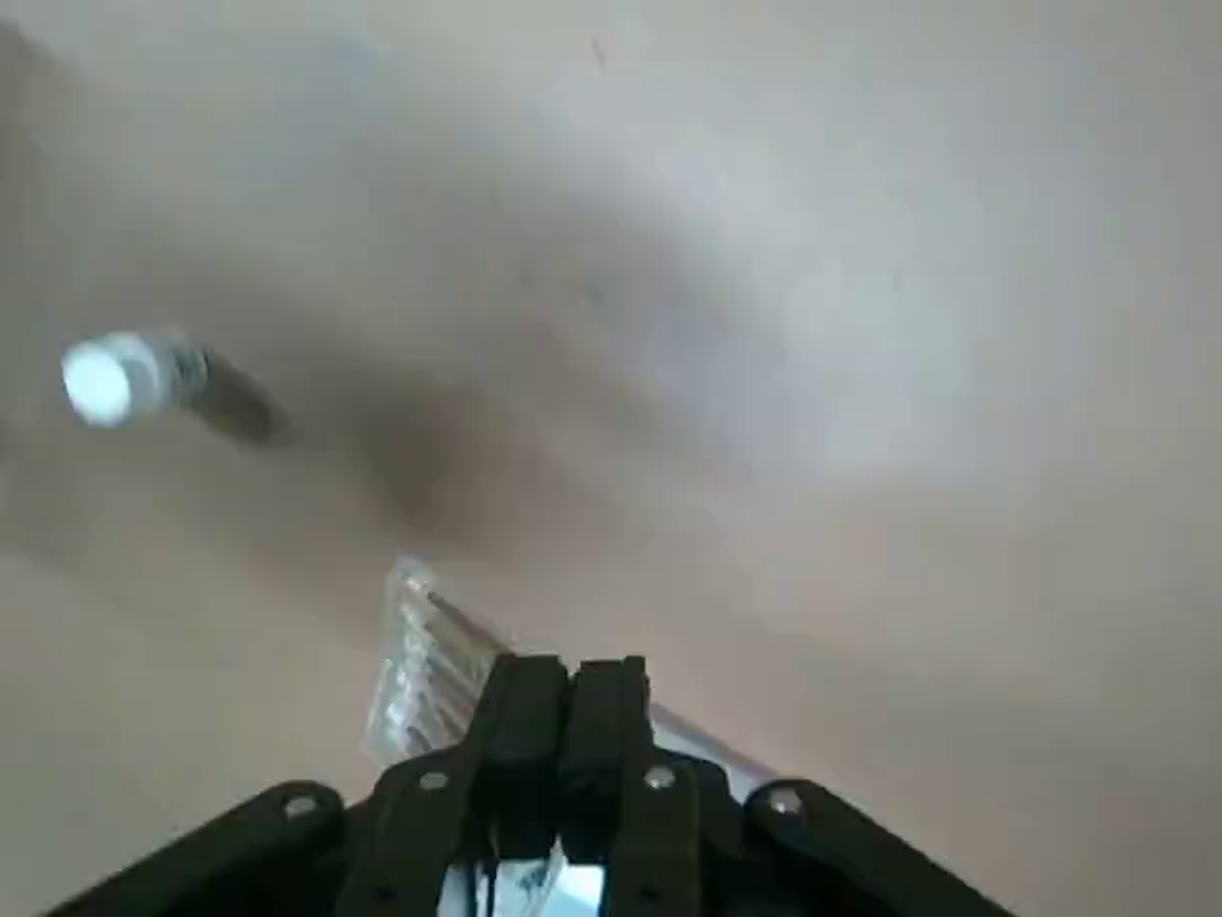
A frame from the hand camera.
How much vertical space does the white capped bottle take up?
I'd say 5.9cm.
